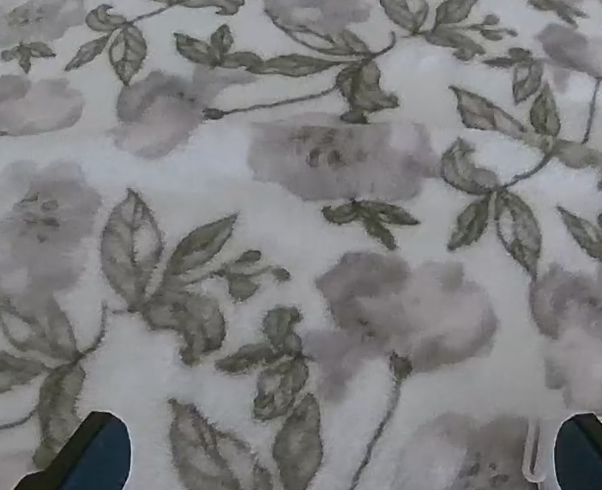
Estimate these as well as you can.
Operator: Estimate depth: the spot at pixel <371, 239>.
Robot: 201 mm
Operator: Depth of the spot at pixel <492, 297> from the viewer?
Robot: 192 mm
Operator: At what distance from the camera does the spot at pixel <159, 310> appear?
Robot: 190 mm
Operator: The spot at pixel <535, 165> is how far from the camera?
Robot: 209 mm
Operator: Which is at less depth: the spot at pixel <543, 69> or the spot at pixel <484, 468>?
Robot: the spot at pixel <484, 468>
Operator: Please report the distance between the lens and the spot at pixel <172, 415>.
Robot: 175 mm
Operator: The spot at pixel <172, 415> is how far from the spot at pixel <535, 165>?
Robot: 177 mm
